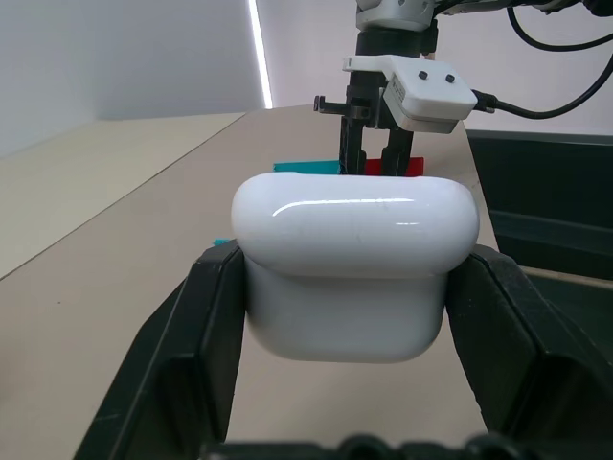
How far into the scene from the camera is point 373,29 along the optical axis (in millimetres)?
265

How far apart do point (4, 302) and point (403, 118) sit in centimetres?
31.3

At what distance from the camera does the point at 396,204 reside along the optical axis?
74mm

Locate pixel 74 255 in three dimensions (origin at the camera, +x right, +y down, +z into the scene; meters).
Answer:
(-0.205, 0.022, 0.329)

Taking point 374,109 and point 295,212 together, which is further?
point 374,109

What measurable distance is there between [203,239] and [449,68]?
0.226m

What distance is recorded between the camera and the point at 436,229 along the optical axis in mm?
73

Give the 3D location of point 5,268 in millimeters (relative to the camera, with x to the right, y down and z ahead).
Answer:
(-262, 33, 323)

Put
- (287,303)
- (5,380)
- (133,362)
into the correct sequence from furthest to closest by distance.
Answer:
(5,380)
(287,303)
(133,362)

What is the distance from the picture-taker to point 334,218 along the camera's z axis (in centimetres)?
7.4

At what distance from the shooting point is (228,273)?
7.8 centimetres

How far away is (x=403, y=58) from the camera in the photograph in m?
0.223

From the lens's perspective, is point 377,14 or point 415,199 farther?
point 377,14

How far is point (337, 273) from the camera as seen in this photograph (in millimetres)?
78

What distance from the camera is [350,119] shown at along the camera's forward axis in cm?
27.8

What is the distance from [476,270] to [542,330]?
20 mm

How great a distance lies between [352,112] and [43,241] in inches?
12.36
